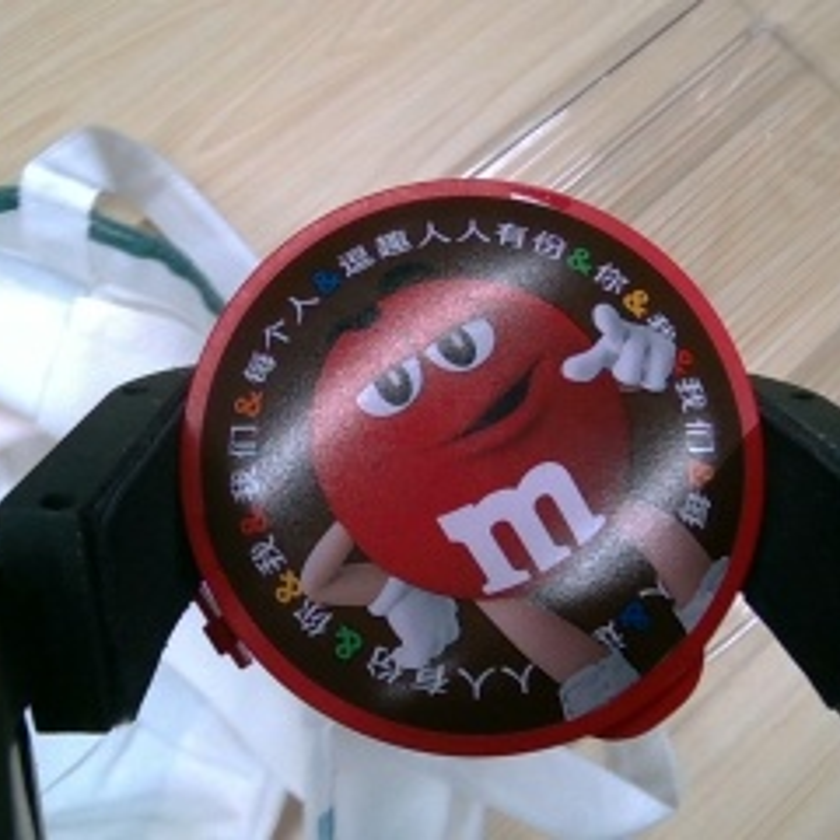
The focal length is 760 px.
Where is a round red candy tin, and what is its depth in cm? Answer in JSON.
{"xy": [474, 428], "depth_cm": 7.5}
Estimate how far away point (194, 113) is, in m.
0.332
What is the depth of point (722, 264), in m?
0.322
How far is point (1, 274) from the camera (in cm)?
26.4
